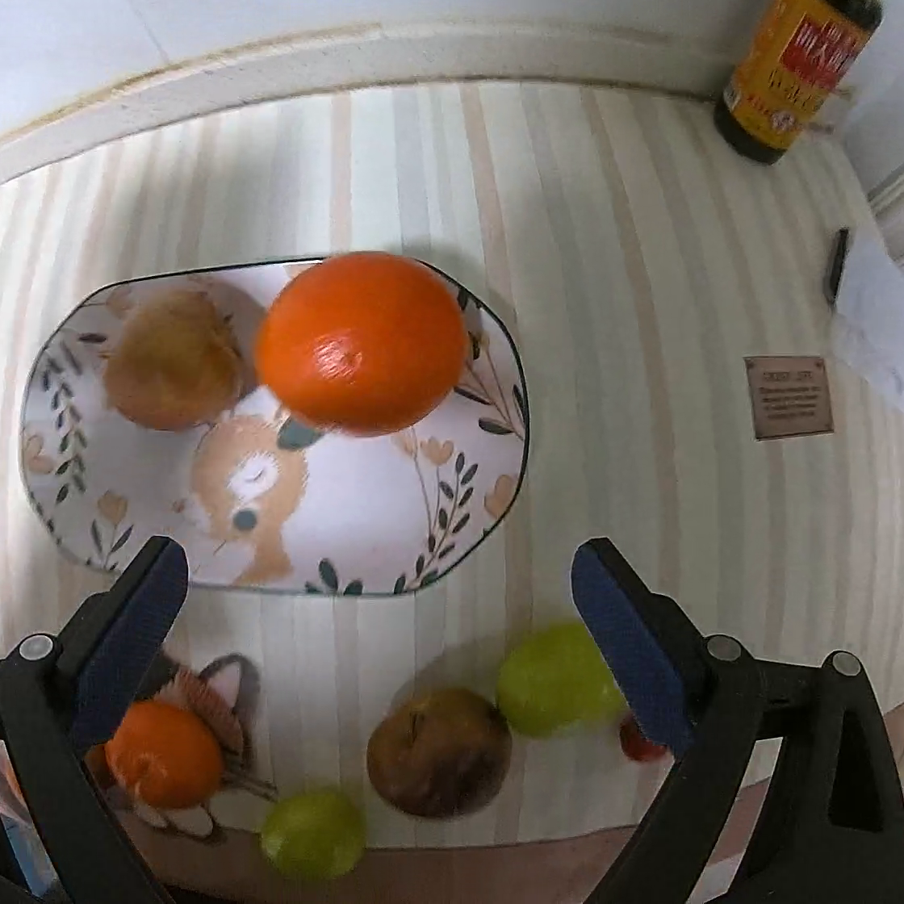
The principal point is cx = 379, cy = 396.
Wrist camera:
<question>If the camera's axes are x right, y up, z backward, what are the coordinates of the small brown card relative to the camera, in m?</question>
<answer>(0.243, 0.004, -0.222)</answer>
